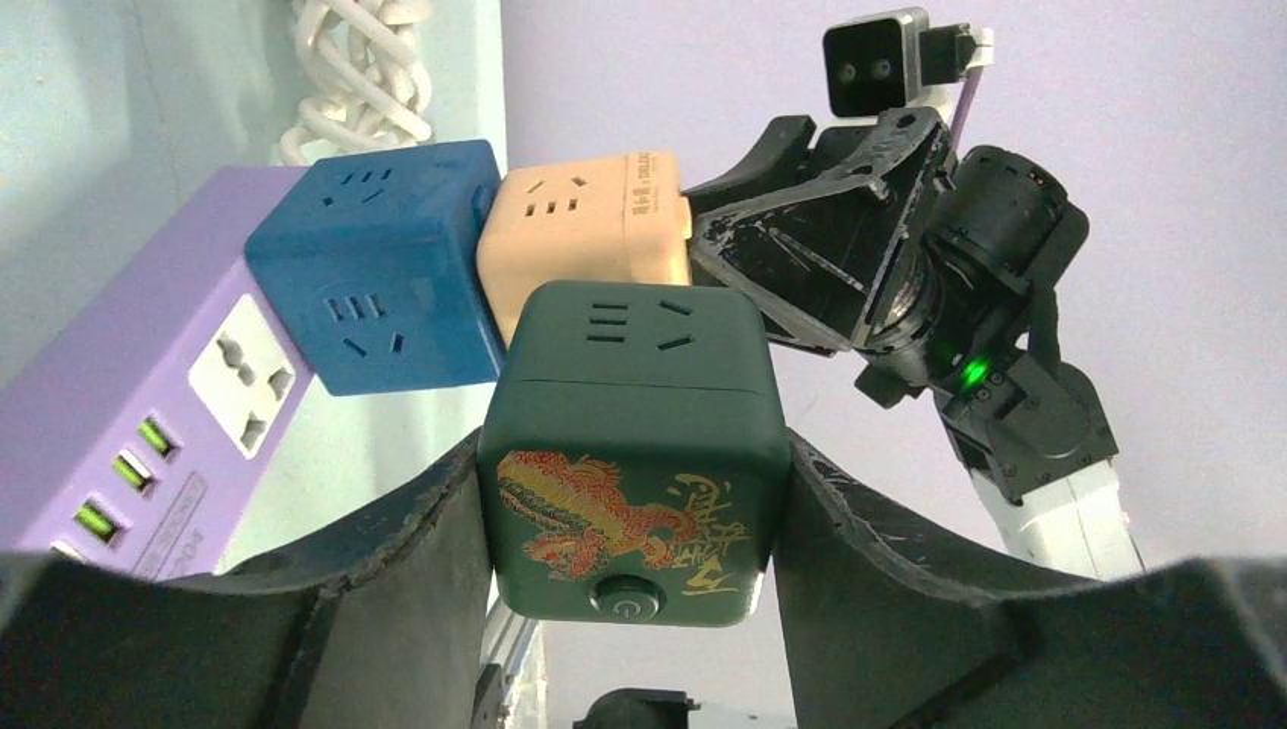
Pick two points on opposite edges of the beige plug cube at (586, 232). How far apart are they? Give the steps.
Actual span ~ 6.4 cm
Endpoints: (478, 269), (685, 199)
Span in pixels = sqrt((685 - 478)**2 + (269 - 199)**2) = 219 px
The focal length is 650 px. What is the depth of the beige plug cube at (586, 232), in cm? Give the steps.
Distance = focal length * actual span / span in pixels = 650 * 6.4 / 219 = 19.0 cm
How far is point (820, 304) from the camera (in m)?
0.238
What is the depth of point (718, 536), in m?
0.119
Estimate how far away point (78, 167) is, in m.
0.161
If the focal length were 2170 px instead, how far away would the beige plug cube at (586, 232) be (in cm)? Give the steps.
Distance = focal length * actual span / span in pixels = 2170 * 6.4 / 219 = 63.4 cm
